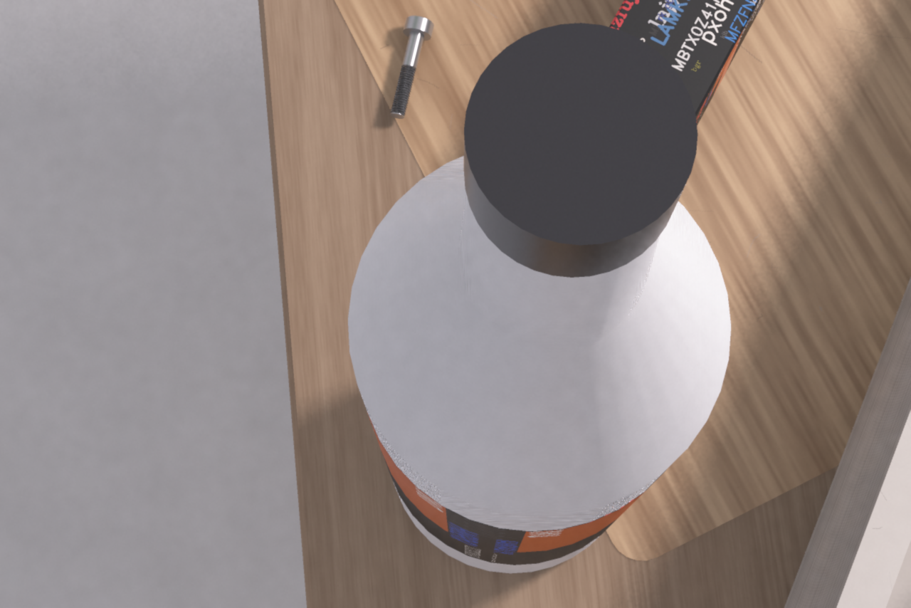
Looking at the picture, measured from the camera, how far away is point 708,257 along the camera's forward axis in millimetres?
312

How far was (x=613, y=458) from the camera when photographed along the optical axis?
297mm

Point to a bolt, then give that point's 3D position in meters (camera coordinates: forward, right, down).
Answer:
(415,36), at (0.522, -0.013, -0.087)

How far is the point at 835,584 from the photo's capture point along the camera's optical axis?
42.7 centimetres

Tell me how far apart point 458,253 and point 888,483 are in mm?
201

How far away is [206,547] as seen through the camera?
134.5cm

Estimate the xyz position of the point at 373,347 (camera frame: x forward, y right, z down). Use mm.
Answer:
(305, -16, 8)

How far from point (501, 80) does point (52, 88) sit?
129.5cm

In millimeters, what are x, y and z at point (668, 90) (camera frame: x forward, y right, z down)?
(206, 28, -28)

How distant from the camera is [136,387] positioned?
137.6 cm

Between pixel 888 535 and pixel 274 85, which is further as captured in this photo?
pixel 274 85

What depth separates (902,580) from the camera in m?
0.486

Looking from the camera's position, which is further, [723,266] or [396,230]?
[723,266]

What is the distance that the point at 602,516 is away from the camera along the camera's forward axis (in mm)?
344

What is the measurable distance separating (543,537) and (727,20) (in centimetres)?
19.2

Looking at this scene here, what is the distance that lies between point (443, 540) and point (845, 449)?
0.138 m

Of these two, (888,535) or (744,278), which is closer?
(888,535)

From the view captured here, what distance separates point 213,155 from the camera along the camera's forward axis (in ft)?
4.667
